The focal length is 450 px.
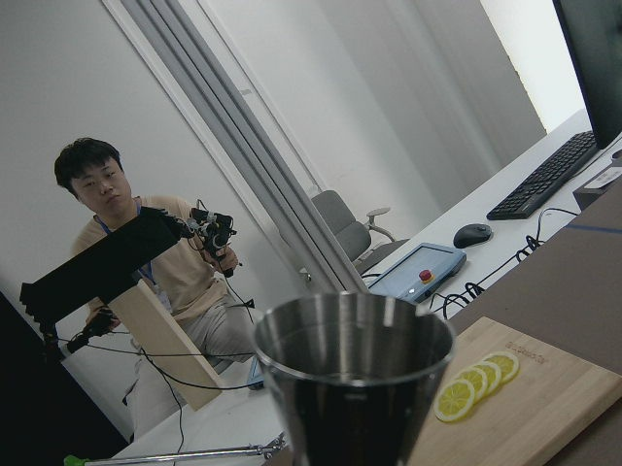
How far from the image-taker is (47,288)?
1.154m

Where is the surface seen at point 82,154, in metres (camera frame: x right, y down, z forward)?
(-0.721, -0.254, 1.420)

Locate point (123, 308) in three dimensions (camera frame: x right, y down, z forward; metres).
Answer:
(-0.502, 0.195, 1.210)

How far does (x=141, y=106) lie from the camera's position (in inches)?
94.74

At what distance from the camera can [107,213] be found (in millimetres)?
1508

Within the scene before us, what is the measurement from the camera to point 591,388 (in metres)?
0.468

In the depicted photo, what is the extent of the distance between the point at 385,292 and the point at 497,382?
25.09 inches

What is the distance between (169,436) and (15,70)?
2.017 meters

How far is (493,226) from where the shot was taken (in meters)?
1.234

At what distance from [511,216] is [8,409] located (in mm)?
2431

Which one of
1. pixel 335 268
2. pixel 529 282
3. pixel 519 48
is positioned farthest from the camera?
pixel 519 48

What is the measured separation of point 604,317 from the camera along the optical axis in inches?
22.22

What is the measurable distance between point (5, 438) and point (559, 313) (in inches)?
101.67

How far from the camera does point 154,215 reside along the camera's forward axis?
1.203m

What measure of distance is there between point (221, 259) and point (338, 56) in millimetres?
1731

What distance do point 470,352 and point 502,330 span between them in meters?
0.055

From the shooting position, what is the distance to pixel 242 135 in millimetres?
629

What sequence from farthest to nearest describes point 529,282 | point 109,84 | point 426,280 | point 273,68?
point 273,68, point 109,84, point 426,280, point 529,282

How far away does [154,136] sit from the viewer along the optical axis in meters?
2.435

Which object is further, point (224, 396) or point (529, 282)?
point (224, 396)

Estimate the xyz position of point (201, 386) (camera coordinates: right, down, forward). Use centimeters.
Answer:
(-29.9, 41.3, 123.1)

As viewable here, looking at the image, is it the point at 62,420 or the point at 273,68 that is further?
the point at 273,68

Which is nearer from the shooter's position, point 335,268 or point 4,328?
point 335,268
